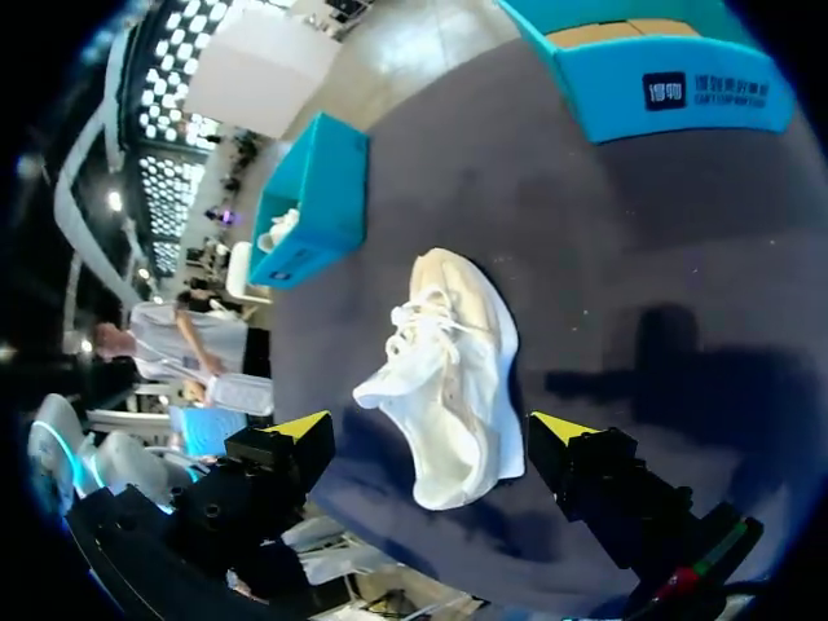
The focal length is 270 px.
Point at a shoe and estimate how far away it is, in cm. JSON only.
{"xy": [441, 387], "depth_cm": 21.4}
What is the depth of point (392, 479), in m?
0.403
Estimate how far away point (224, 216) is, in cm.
485.4
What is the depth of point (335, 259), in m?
0.542
